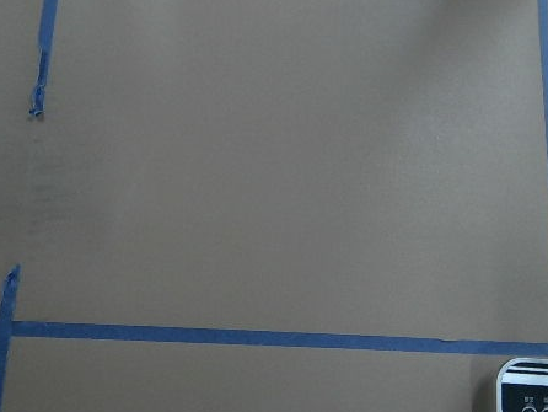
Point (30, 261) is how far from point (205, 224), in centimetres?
It's about 11.9 cm.
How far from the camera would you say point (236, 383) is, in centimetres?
Close to 38.3 cm.
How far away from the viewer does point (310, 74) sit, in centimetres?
It's about 44.7 cm away.
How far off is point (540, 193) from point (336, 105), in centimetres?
Roughly 17.5 cm.
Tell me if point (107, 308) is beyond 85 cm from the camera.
No
